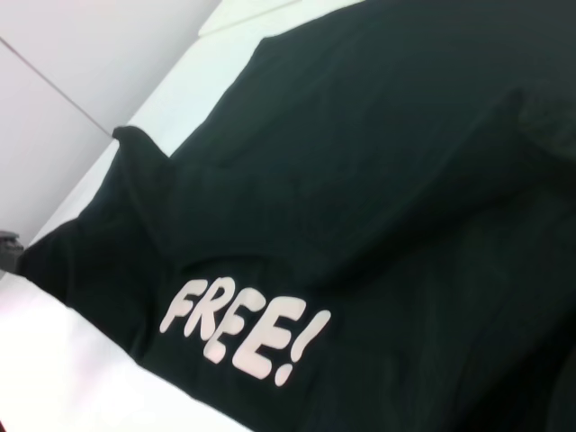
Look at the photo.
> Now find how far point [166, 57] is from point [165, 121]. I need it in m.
about 0.259 metres
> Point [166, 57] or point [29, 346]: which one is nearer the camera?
point [29, 346]
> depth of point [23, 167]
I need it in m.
about 0.865 metres
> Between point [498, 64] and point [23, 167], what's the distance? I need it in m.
about 0.749 metres
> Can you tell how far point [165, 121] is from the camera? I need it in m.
about 0.761 metres
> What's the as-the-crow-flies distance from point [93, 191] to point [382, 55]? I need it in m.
about 0.498 metres
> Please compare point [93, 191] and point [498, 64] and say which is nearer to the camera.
point [498, 64]
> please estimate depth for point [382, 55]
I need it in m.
about 0.467 metres
